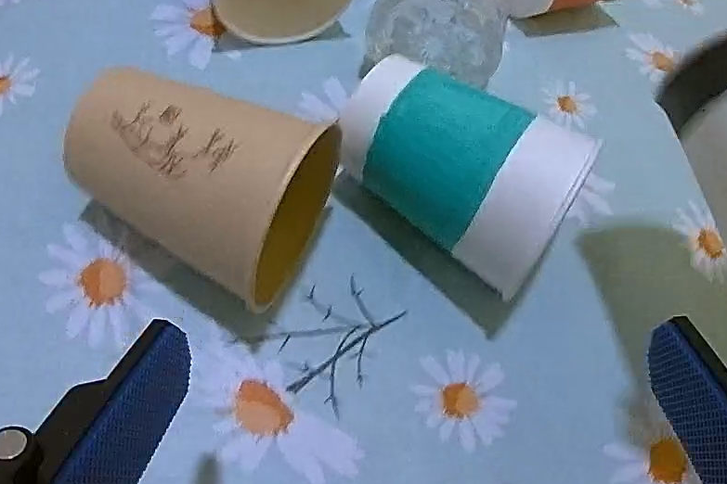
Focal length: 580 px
Query: If this photo were mirrored by mistake, on which side of the tan cup at (212, 175) would the teal-banded cup at (485, 175) appear, left or right?
A: right
B: left
Result: B
Query: Numbering the items starting from the image's left edge, which gets number 1, the tan cup at (212, 175) or the teal-banded cup at (485, 175)?
A: the tan cup
B: the teal-banded cup
Result: A
